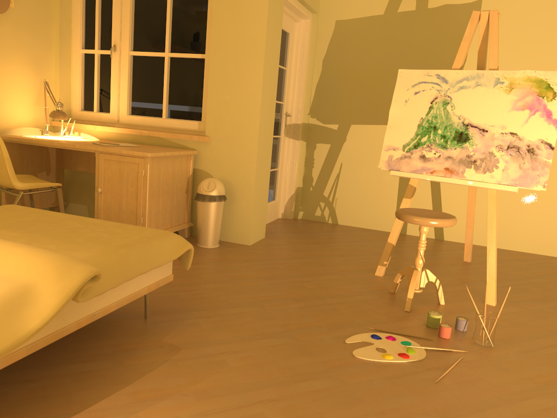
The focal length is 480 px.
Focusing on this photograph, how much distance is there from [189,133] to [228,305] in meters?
1.97

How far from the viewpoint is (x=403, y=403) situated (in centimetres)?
182

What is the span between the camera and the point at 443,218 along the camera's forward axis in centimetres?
277

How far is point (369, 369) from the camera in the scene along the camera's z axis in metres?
2.05

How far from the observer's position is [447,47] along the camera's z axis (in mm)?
4508

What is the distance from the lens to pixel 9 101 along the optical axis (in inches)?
154

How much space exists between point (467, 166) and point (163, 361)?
219cm

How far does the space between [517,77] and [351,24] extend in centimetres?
218

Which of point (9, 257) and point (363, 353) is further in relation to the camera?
point (363, 353)

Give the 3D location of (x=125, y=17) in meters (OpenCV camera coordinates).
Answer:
(-1.31, -1.65, 4.14)

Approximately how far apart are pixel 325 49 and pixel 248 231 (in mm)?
2168

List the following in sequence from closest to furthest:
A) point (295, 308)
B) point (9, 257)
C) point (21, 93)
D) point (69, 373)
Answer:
point (9, 257), point (69, 373), point (295, 308), point (21, 93)

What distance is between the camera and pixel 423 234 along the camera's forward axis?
283 centimetres

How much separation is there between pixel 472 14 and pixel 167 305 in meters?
2.66

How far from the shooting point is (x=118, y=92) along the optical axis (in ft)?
14.1

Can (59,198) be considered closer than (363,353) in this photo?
No

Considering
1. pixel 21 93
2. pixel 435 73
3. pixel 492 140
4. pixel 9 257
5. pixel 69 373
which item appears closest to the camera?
pixel 9 257

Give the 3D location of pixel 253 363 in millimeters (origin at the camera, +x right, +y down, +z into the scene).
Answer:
(-103, 647, 2015)

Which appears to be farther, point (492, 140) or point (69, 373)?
point (492, 140)

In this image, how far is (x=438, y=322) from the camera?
8.33ft

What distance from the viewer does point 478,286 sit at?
3.35 m

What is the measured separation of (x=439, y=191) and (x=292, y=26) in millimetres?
2155

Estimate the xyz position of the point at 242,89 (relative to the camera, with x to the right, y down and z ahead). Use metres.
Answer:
(-0.28, -0.93, 3.75)
